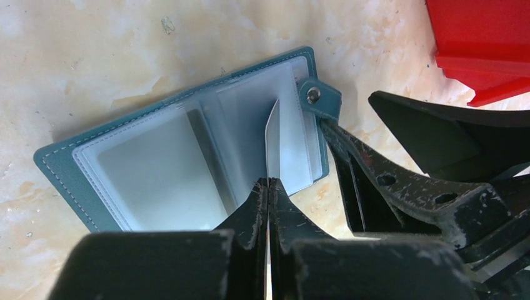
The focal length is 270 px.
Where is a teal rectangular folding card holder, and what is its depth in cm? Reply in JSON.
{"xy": [159, 172], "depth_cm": 14.7}
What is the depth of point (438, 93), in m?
0.269
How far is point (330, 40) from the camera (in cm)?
18.2
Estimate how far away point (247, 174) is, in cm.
17.5
